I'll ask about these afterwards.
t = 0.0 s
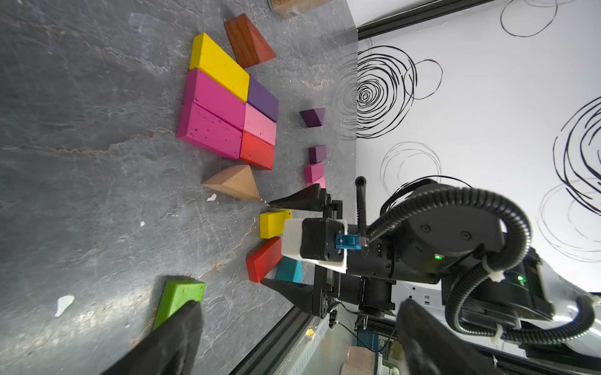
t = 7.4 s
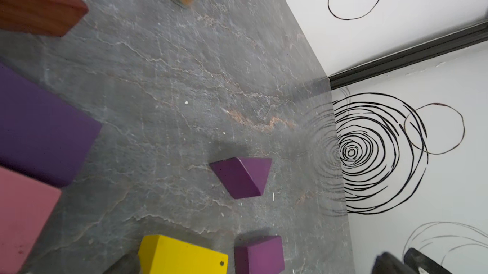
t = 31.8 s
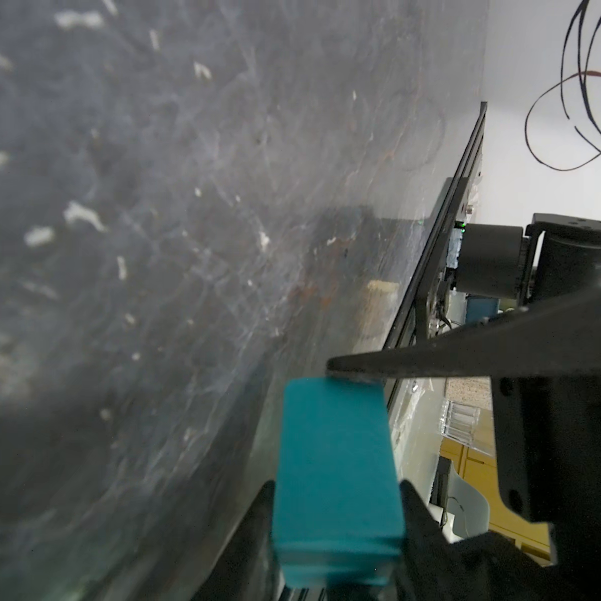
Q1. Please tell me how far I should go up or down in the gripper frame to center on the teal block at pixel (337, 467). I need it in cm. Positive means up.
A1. +1.7

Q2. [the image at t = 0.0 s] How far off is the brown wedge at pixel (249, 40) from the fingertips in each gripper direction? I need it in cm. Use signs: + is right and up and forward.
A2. -5.1, +11.9, +19.9

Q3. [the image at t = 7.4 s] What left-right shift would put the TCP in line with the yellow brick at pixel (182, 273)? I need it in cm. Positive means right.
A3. -4.0

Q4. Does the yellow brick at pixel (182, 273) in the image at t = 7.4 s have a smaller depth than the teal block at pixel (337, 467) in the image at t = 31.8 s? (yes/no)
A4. no

